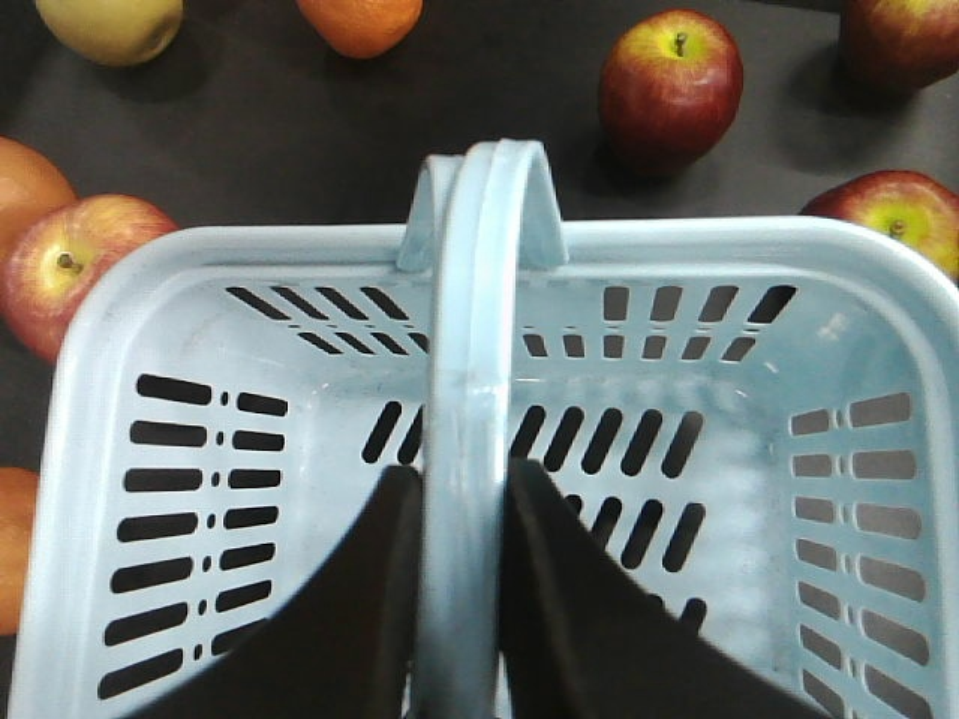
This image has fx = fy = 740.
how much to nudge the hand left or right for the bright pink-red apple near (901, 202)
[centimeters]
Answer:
Right 19.3 centimeters
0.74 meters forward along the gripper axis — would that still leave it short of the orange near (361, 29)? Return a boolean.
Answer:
False
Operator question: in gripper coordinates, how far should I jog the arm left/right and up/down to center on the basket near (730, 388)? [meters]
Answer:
Right 0.118 meters; down 0.073 meters
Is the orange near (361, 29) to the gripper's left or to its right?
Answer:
Left
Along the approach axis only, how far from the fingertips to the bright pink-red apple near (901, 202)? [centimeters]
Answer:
About 21.9 centimeters
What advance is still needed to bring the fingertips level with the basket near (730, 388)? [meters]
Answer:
About 0.188 meters
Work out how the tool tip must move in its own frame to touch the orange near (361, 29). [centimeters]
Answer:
Left 5.5 centimeters; up 7.3 centimeters; forward 36.9 centimeters
